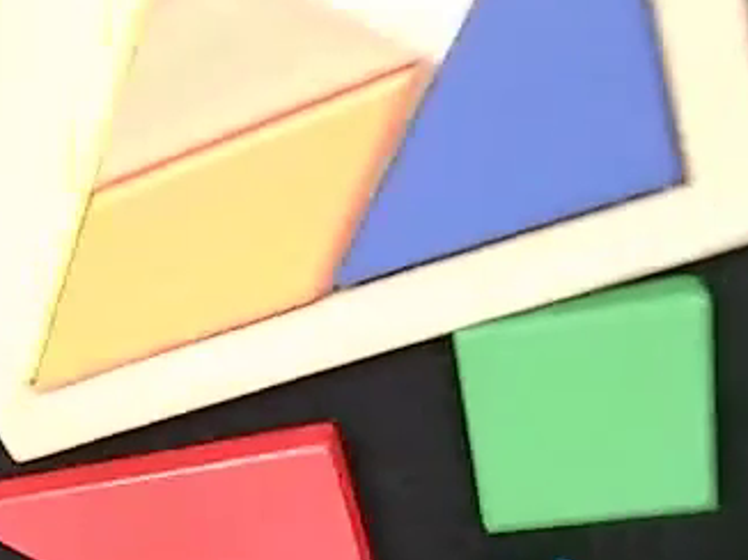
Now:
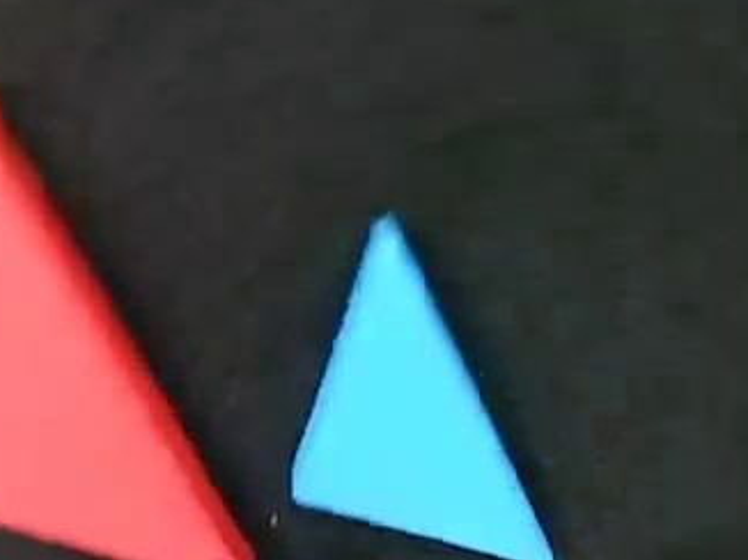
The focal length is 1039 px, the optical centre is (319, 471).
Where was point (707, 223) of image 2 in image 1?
out of view
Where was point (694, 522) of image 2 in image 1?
out of view
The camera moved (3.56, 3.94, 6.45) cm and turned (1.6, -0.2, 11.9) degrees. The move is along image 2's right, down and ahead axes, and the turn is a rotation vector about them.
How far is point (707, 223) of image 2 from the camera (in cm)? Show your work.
Same point in image 1: out of view, so can't triangulate
Estimated depth ≈ 12.6 cm
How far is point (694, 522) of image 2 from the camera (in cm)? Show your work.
Same point in image 1: out of view, so can't triangulate
Estimated depth ≈ 14.6 cm
